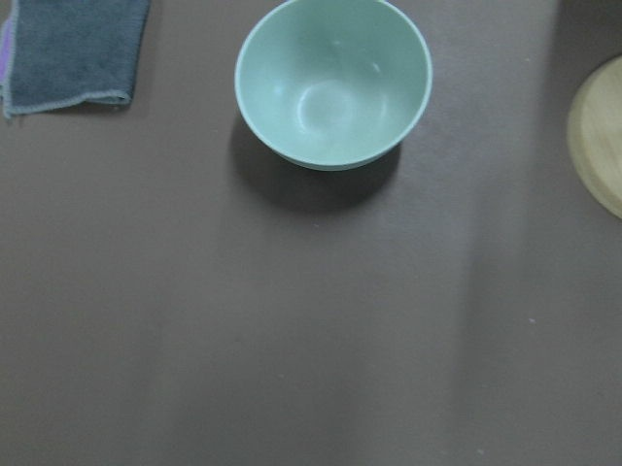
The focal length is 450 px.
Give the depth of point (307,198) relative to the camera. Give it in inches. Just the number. 13.7
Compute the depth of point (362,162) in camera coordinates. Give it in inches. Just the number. 12.3
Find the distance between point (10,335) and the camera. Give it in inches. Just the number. 13.2
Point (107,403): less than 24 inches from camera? Yes
